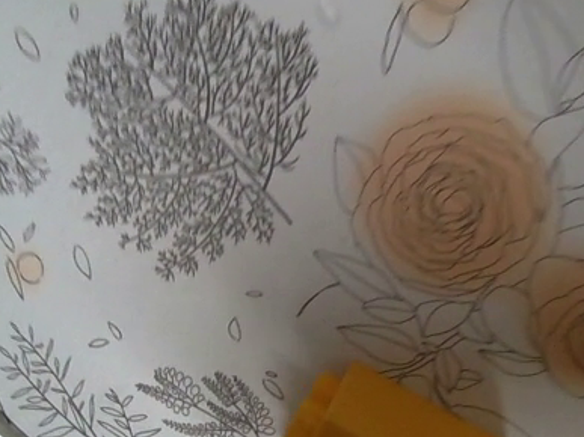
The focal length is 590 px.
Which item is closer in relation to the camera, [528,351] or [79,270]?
[528,351]

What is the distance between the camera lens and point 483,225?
119 mm

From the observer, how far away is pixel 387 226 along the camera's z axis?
124 mm

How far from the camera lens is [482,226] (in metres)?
0.119

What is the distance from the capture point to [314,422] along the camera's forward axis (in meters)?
0.105

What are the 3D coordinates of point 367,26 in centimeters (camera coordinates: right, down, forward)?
(1.6, -3.9, 12.2)

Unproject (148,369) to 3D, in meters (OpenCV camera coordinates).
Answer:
(-0.034, 0.036, 0.141)

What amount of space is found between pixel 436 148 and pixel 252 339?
5.9 centimetres

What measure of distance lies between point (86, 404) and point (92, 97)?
0.073 m

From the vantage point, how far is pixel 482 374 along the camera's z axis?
0.121 m

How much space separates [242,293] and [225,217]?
0.017m

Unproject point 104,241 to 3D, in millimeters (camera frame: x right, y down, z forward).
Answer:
(-43, 6, 141)

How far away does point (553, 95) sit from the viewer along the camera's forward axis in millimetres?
114

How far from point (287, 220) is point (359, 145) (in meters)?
0.023

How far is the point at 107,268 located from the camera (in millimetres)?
141

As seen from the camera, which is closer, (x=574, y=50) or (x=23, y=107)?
(x=574, y=50)

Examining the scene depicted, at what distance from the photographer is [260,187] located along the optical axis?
0.427 feet

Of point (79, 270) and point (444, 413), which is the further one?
point (79, 270)

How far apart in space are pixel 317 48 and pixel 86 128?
0.056m

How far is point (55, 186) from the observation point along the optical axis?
0.143 m

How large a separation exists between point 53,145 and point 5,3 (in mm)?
34
